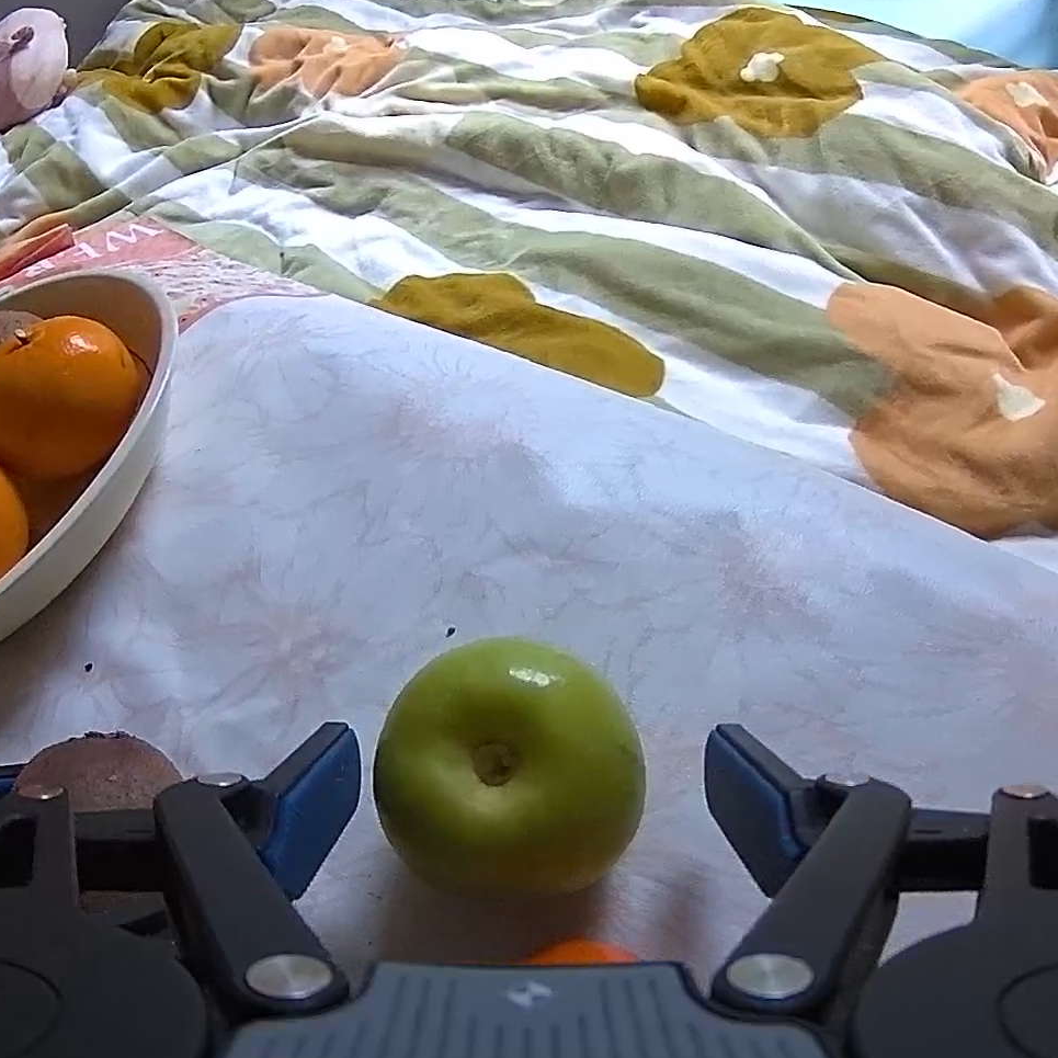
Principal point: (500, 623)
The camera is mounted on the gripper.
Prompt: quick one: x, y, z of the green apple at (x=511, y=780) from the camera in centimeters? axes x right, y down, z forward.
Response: (-0.2, 3.8, 12.9)

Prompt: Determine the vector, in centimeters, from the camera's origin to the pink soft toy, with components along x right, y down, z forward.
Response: (-71.5, -64.7, 82.2)

